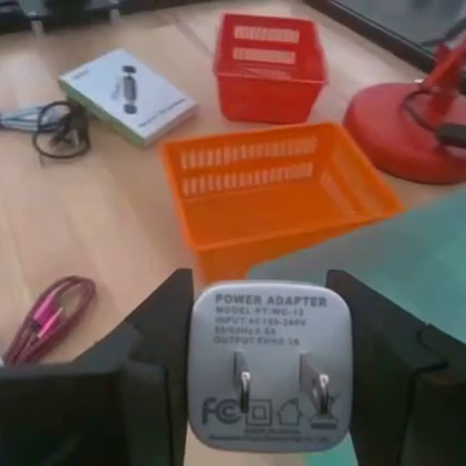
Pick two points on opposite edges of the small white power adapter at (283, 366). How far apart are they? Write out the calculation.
Real span ≈ 3.2 cm
Edges: (188, 366), (352, 366)
Apparent span = 352 − 188 = 164 px
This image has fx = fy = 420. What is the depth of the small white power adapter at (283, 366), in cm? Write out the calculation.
Distance = focal length × real span ÷ apparent span = 420 × 3.2 ÷ 164 = 8.2 cm
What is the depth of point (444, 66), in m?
0.393
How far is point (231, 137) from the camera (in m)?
0.342
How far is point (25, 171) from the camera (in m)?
0.380
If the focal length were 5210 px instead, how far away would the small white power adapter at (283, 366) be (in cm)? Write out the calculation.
Distance = focal length × real span ÷ apparent span = 5210 × 3.2 ÷ 164 = 101.7 cm
